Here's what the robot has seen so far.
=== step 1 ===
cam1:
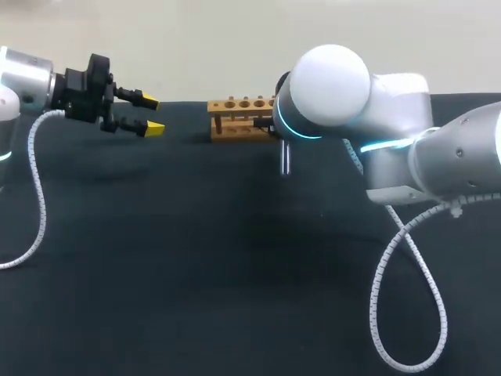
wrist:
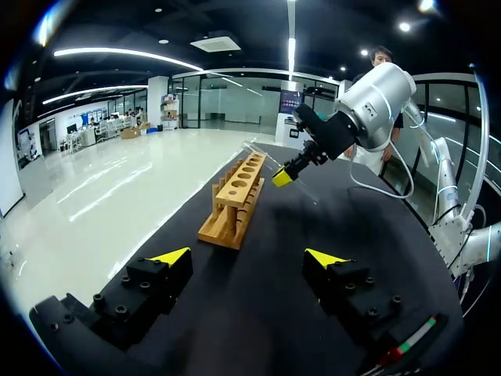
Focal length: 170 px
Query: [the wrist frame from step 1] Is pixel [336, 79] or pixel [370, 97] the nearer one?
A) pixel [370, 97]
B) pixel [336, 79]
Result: A
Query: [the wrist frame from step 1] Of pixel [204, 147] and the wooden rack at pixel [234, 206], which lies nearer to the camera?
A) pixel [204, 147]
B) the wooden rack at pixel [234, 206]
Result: B
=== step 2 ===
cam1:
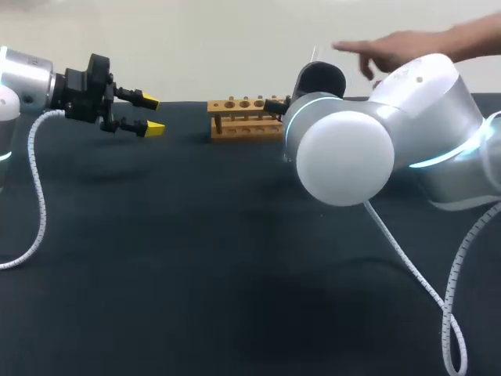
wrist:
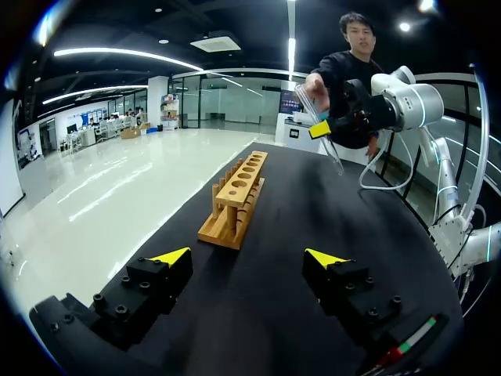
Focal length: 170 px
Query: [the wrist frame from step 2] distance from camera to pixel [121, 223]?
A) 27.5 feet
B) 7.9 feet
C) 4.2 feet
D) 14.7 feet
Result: C
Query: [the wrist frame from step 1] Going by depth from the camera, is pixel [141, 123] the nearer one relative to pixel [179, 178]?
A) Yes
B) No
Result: B
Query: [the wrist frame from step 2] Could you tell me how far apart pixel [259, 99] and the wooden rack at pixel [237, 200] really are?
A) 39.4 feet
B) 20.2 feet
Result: B
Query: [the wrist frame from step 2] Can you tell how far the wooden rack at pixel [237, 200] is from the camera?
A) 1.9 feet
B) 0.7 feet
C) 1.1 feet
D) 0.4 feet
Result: B
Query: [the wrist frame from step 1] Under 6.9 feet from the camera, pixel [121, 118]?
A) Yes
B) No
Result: B
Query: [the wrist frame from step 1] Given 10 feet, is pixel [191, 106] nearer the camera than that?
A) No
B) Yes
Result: A
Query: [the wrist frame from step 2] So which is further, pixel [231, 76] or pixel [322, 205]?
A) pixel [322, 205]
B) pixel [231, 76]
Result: B
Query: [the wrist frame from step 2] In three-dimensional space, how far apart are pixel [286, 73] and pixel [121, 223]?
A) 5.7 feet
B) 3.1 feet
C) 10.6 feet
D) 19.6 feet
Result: D
